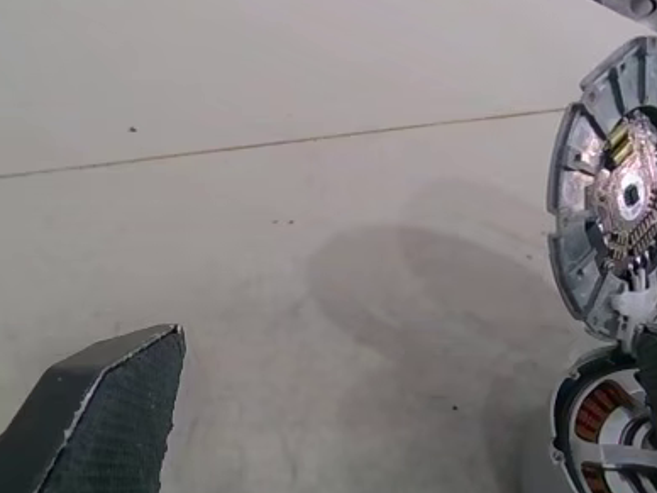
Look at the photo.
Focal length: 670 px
Operator: For the log: distance between point (364, 185) and the light grey lid seen at (632, 205)? Round it. Say it as you would aloud.
Robot: thirteen centimetres
Operator: So which is further, the light grey lid seen at (632, 205) or point (351, 116)?
Robot: point (351, 116)
Operator: Give me the depth of point (222, 156). Round it. Say it as you would aloud.
Robot: thirty centimetres
Operator: I'd like to know the distance between point (31, 258) and point (595, 192). Round it. Say it as you would aloud.
Robot: eighteen centimetres
